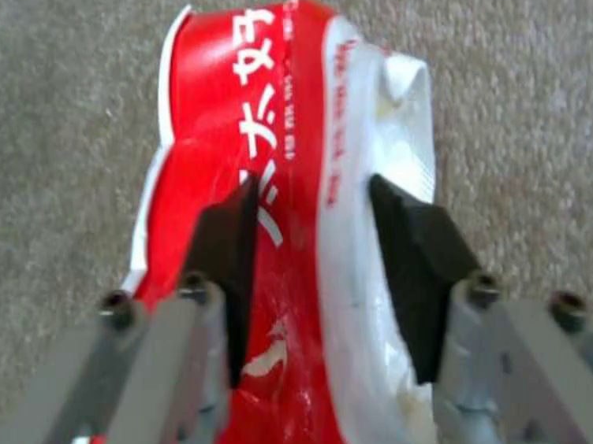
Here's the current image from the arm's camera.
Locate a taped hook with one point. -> Taped hook not visible
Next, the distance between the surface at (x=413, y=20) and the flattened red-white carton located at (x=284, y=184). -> 10.1 centimeters
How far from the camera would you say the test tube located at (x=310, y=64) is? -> Not in the image
